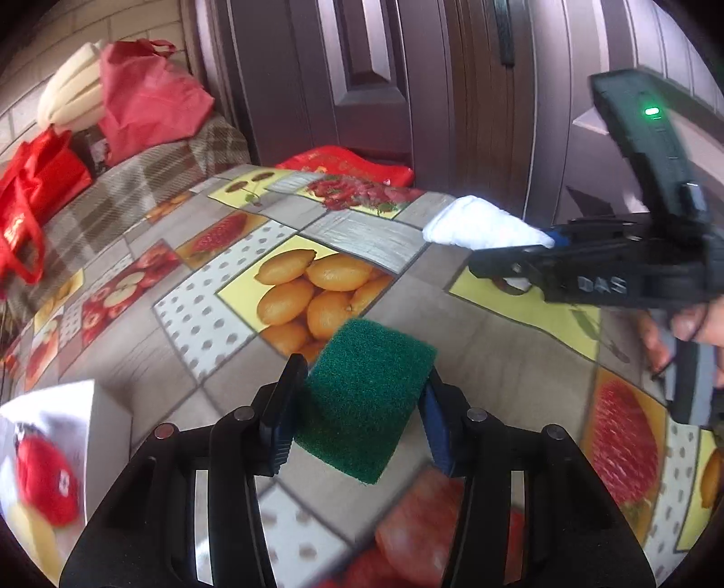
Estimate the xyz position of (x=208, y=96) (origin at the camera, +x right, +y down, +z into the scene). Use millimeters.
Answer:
(-320, -429, 418)

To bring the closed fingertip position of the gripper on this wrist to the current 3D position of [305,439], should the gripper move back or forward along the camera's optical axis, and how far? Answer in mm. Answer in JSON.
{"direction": "back", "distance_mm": 43}

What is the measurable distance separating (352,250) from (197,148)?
50.7cm

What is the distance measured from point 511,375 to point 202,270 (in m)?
0.27

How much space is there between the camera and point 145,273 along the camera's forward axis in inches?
10.28

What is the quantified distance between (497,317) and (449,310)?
0.03 metres

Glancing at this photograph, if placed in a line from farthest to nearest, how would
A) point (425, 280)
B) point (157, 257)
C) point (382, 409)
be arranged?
point (157, 257)
point (425, 280)
point (382, 409)

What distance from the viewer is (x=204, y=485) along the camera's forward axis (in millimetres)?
104

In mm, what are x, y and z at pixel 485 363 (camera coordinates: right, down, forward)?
(72, 38, 144)

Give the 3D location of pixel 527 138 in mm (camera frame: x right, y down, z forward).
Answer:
(217, -202, 267)

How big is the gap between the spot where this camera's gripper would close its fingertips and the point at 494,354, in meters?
0.08

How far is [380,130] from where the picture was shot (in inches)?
21.87

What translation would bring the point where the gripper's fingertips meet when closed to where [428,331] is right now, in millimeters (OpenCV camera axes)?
(43, -13, 36)

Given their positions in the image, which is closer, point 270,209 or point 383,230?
point 383,230

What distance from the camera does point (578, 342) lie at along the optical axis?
13.6cm

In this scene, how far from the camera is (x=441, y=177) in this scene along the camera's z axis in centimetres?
51.9

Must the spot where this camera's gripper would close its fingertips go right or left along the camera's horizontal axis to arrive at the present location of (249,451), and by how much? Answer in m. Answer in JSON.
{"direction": "left", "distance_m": 0.030}

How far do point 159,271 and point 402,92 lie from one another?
1.775ft

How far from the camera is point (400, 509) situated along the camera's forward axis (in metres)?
0.10

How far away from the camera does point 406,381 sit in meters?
0.10

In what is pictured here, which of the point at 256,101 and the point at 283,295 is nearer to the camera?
the point at 283,295

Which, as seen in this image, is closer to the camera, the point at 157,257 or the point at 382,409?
the point at 382,409

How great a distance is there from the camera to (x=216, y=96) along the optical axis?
0.54 m

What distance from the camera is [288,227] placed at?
0.28 m

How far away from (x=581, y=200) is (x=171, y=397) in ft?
1.96

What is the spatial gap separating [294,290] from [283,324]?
3.3cm

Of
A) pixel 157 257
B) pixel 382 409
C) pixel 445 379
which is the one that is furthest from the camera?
pixel 157 257
